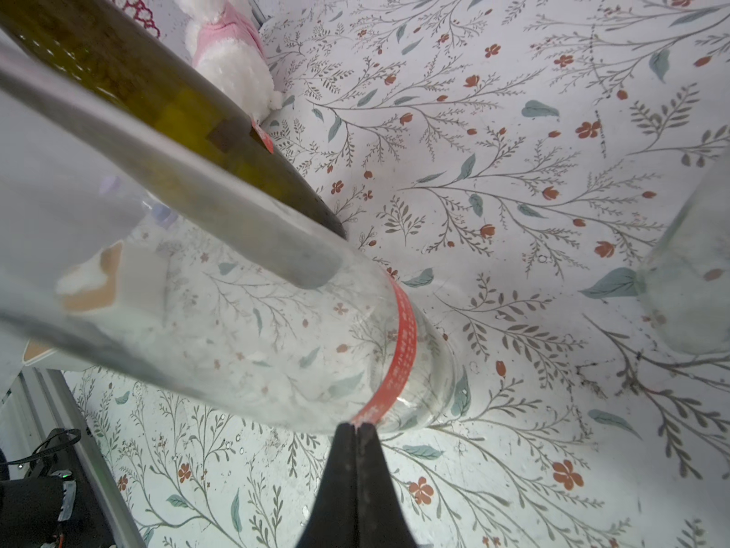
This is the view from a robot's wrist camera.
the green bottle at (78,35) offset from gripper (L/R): Left by 13 centimetres
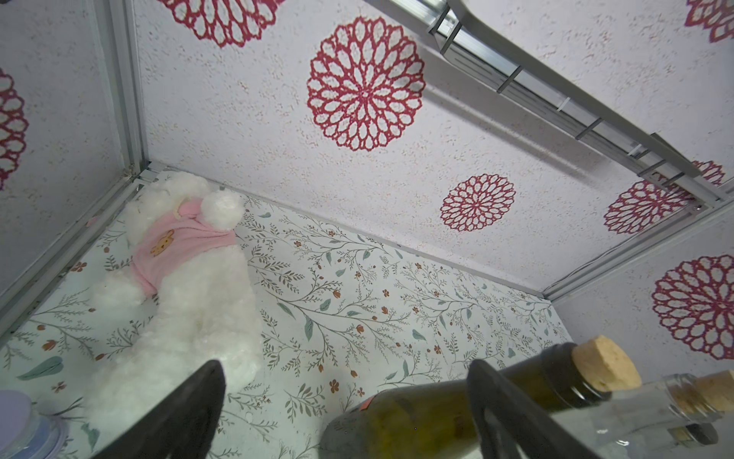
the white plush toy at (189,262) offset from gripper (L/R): Left by 19 centimetres
